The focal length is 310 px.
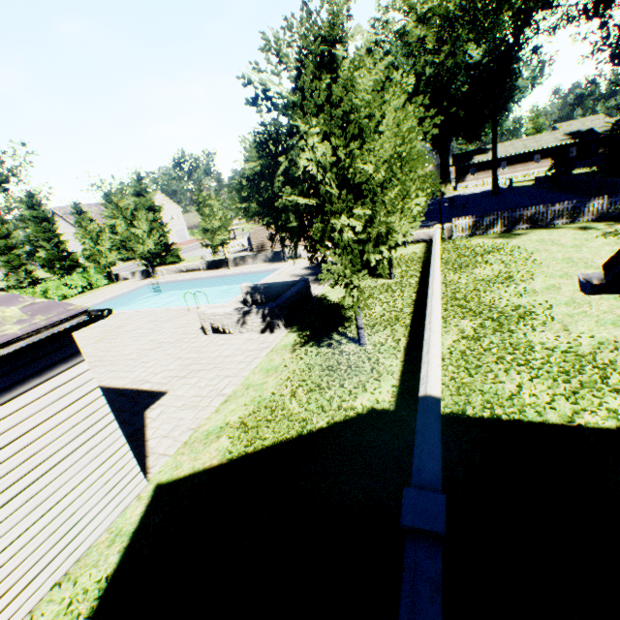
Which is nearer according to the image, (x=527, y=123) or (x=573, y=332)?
(x=573, y=332)

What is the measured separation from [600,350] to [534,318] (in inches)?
73.4

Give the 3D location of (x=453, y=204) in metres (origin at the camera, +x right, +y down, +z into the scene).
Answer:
(17.94, -13.11, 38.66)

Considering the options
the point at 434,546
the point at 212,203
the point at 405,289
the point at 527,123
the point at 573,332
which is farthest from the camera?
the point at 527,123

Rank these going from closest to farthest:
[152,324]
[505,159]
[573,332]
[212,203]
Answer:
[573,332] < [152,324] < [212,203] < [505,159]

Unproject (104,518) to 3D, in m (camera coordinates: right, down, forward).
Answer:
(-3.34, 3.39, 5.04)

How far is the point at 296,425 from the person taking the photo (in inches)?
253

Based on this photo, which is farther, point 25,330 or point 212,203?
point 212,203

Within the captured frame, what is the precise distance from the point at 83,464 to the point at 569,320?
11184 millimetres

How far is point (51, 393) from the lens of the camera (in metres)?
4.45

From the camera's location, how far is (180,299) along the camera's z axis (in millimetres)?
27109

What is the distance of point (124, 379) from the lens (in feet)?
33.7

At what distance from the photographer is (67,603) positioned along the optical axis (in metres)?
4.14

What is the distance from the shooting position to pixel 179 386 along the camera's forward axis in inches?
358

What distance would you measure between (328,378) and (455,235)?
16633mm

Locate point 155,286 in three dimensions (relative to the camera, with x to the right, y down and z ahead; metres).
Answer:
(-14.20, -2.18, 28.48)

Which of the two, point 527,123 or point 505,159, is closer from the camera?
point 505,159

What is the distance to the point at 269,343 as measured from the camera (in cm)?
1066

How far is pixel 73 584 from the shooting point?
171 inches

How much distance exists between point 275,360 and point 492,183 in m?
42.5

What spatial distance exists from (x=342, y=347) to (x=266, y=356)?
241 cm

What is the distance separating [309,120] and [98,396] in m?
6.55

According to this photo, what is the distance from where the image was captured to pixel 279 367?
896 cm
